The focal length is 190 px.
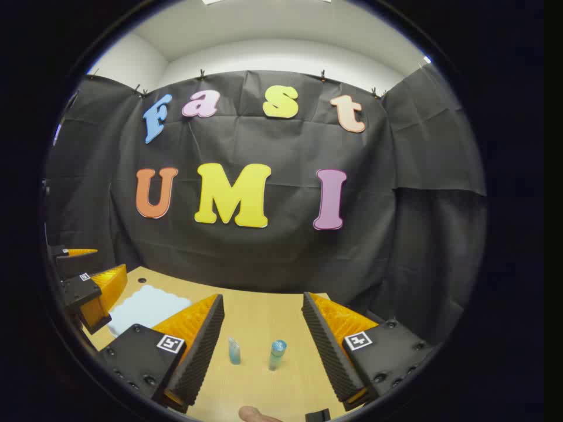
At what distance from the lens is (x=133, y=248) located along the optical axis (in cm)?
87.4

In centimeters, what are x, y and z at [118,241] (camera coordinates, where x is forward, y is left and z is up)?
(84.8, 107.2, -22.5)

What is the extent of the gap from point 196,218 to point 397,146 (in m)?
1.25

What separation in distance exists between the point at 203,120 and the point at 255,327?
113.9 centimetres

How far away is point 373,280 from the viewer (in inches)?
34.57

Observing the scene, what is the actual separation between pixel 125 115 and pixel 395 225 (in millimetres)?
2029

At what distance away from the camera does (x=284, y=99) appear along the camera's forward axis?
86.3cm

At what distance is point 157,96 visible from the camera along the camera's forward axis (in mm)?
856

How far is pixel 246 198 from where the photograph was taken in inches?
32.22

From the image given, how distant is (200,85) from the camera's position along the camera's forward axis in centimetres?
85.7

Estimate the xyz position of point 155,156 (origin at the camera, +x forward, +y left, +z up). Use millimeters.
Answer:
(860, 730, 377)

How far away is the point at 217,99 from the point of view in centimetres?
84.4

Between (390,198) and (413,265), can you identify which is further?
(390,198)

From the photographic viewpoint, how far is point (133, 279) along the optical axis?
695 millimetres

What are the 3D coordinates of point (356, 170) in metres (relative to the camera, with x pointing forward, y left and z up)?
(0.868, -0.387, 0.230)

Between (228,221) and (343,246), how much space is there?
568mm

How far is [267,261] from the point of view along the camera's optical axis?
0.83m

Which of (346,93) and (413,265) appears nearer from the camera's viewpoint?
(413,265)

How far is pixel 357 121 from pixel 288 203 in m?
0.71

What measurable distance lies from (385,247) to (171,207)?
119.2cm
